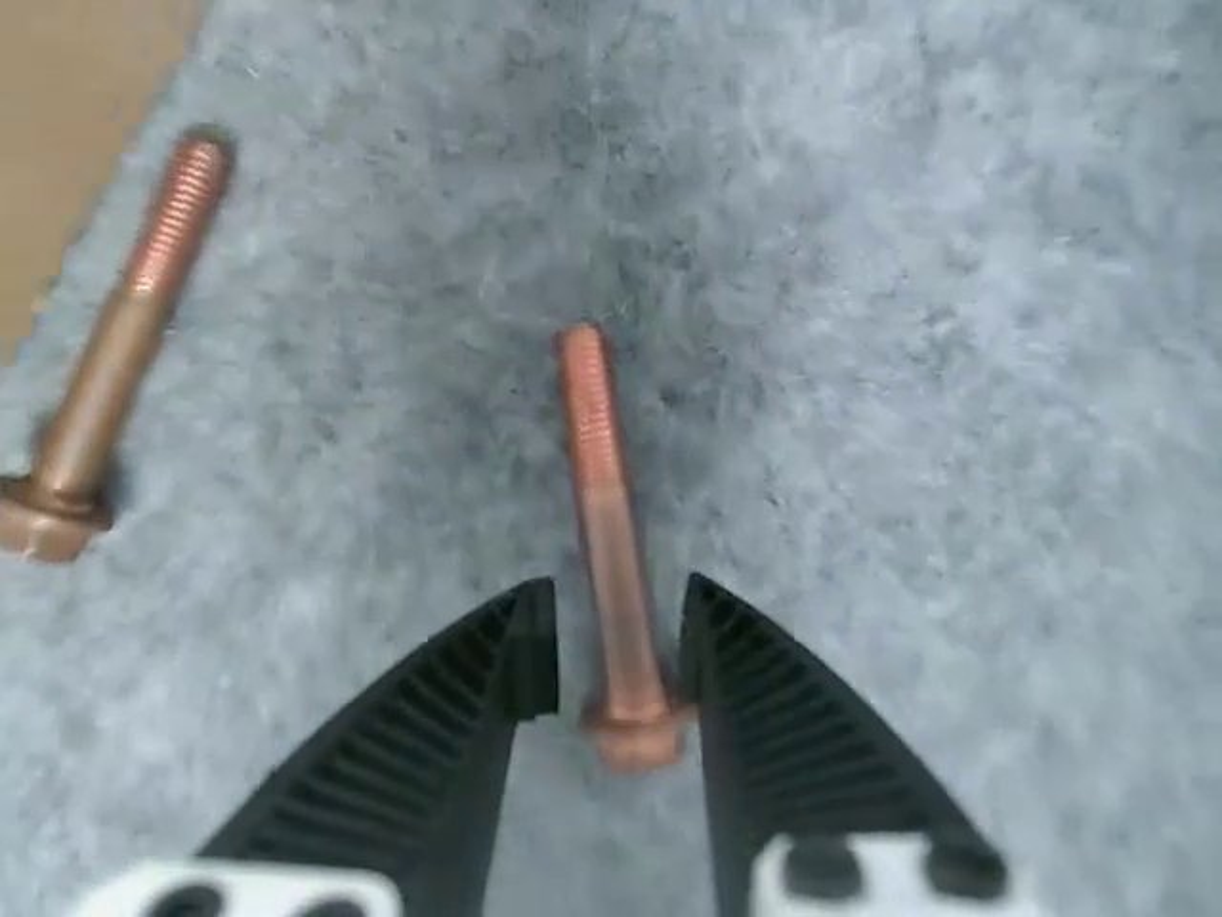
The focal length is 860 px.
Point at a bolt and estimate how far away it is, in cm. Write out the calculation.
Location: (600, 509)
Edge pixels: (559, 380), (648, 769)
Size in pixels = sqrt((648 - 559)**2 + (769 - 380)**2) = 399 px
Real size ~ 6.7 cm
Depth = focal length * real size / size in pixels = 860 * 6.7 / 399 = 14.4 cm
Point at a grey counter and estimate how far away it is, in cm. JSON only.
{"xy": [919, 287], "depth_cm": 15.0}
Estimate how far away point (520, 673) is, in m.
0.119
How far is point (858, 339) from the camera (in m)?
0.151
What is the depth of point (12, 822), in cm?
16.3
